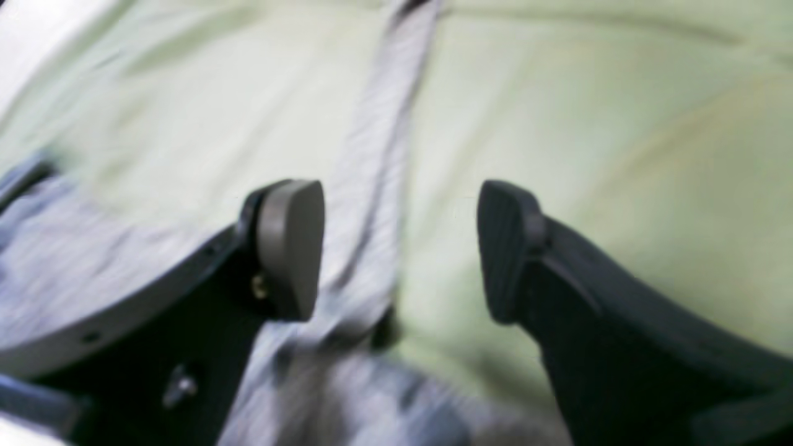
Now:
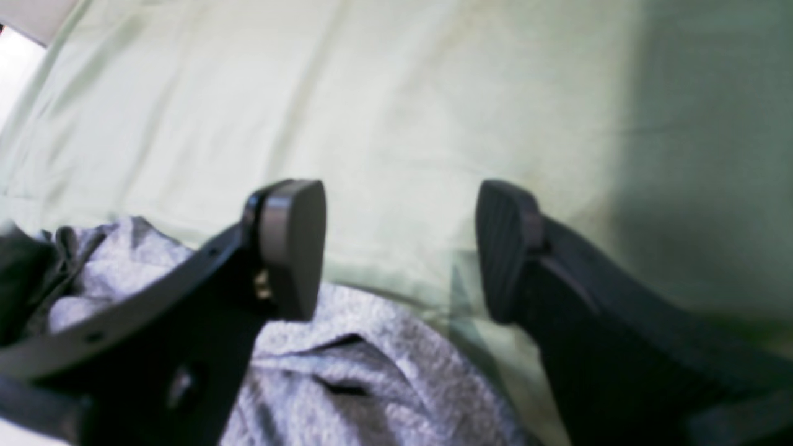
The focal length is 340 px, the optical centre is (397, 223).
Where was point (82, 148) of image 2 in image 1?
[153, 130]
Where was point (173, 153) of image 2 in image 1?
[282, 171]
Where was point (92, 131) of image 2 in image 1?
[170, 113]
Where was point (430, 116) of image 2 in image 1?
[627, 222]
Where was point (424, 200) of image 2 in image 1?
hidden
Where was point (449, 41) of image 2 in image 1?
[647, 146]
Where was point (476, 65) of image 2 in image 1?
[681, 182]
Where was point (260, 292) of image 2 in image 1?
on the gripper
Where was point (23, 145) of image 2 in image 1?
[69, 102]
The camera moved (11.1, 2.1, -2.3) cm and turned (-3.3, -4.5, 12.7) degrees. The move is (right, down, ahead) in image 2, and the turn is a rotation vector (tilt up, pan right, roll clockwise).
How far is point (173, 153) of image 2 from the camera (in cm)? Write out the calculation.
Match in image 1: (282, 171)
Lens distortion: small
Without the rotation = (282, 171) rotated by (3.3, 4.5, -12.7) degrees = (300, 176)
Disparity in x = 300 - 173 = 127 px
Pixels from centre = 300 - 397 = -97 px
Depth = (focal length * move right - pixels from centre * move ahead) / disparity = (340 * 11.1 - (-97) * (-2.3)) / 127 = (3774 - 223.1) / 127 = 3550.9 / 127 = 28.0 cm
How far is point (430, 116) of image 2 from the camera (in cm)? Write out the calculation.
Match in image 1: (627, 222)
Lens distortion: small
Without the rotation = (627, 222) rotated by (3.3, 4.5, -12.7) degrees = (661, 145)
Disparity in x = 661 - 430 = 231 px
Pixels from centre = 661 - 397 = 264 px
Depth = (focal length * move right - pixels from centre * move ahead) / disparity = (340 * 11.1 - 264 * (-2.3)) / 231 = (3774 - (-607.2)) / 231 = 4381.2 / 231 = 19.0 cm
